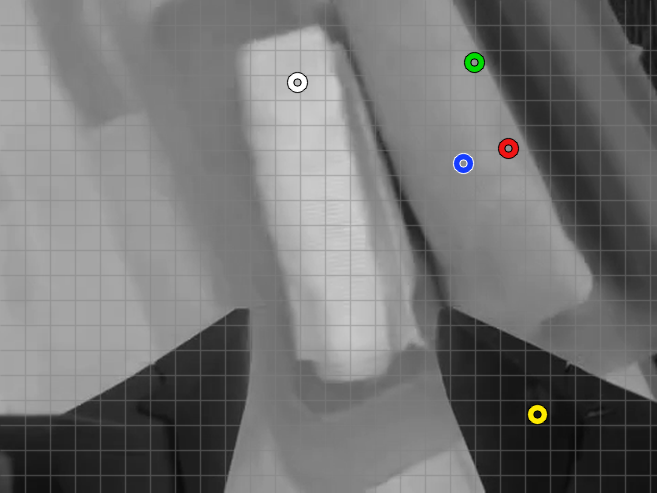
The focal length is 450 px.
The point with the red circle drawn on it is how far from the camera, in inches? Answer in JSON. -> {"value_in": 7.8}
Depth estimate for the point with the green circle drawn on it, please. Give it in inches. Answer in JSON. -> {"value_in": 8.0}
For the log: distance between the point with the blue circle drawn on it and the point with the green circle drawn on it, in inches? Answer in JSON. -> {"value_in": 1.9}
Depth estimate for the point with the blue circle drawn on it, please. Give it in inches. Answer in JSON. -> {"value_in": 7.7}
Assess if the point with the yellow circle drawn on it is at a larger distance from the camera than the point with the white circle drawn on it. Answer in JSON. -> {"value": false}
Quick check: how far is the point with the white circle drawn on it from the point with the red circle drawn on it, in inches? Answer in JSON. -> {"value_in": 3.8}
